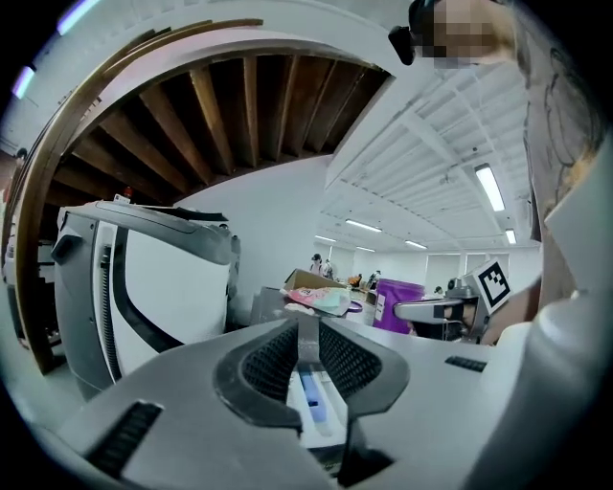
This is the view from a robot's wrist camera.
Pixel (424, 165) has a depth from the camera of 1.5 m.
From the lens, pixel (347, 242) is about 5.9 m away.
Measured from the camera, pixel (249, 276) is 1.5 m away.
